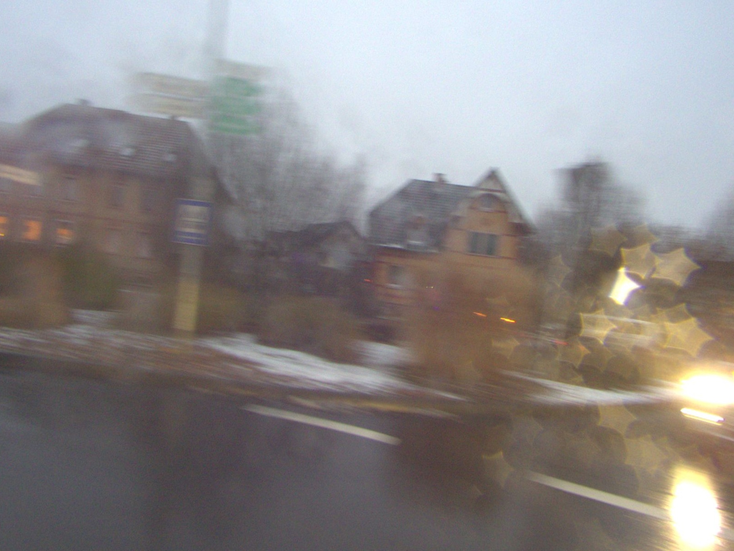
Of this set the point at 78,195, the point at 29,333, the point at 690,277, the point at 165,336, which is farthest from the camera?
the point at 78,195

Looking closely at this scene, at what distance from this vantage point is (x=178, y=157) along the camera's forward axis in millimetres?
14392

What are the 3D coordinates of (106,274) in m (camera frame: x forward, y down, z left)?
(12.32, -0.02, 7.25)

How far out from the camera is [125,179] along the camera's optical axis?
3040 centimetres

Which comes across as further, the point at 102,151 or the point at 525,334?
the point at 102,151

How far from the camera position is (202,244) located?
256 inches

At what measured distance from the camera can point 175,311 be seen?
892cm

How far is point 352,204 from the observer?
47.0 ft

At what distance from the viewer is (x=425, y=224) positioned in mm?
30613

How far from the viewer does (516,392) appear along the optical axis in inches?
289

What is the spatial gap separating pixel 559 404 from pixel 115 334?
7193 mm

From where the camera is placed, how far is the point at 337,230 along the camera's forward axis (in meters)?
13.7

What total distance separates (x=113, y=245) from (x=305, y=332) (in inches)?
1070

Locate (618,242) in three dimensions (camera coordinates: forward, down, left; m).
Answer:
(14.51, -1.00, -7.87)

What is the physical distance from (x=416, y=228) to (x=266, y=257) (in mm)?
17707

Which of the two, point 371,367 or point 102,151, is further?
point 102,151

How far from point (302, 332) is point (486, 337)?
3.62 metres

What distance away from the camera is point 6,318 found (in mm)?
6835

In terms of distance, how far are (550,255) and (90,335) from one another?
51.5ft

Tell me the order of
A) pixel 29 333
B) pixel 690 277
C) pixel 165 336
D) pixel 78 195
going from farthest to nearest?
pixel 78 195
pixel 690 277
pixel 165 336
pixel 29 333

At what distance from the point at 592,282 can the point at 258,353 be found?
14308 millimetres

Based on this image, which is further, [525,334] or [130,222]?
[130,222]

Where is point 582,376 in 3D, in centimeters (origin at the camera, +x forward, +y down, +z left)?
(884, 187, -415)
